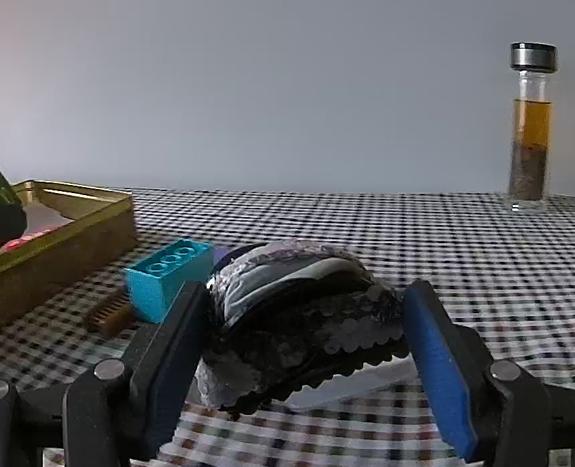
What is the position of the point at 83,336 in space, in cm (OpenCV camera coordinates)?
(-12.7, 6.8, 23.0)

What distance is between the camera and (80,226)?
29.5 centimetres

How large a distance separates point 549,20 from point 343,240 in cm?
38.6

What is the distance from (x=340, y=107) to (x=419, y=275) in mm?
265

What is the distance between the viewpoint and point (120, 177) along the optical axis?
0.58 m

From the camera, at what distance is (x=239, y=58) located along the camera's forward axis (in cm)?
48.4

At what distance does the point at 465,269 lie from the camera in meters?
0.30

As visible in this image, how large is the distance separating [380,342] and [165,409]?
6.4 cm

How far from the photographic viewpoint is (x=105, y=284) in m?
0.30

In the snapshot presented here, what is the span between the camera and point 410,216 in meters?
0.43

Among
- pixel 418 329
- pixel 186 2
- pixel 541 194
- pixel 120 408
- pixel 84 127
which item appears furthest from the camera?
pixel 84 127

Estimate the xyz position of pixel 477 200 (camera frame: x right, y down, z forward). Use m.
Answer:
(0.233, -0.036, 0.466)

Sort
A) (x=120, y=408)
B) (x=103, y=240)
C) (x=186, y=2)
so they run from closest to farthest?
(x=120, y=408)
(x=103, y=240)
(x=186, y=2)

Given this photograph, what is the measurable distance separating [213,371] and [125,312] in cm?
15.8

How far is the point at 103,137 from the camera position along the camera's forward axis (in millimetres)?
563

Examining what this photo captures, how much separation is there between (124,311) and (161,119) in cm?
36.5

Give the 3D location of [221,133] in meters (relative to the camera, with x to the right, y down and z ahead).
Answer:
(-0.088, -0.130, 0.526)

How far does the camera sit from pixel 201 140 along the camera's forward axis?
0.54 metres

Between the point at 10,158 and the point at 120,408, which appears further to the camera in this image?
the point at 10,158

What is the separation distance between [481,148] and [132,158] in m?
0.48

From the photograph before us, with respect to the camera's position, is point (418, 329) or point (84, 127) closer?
point (418, 329)

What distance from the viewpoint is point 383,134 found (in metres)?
0.48

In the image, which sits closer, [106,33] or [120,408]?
[120,408]
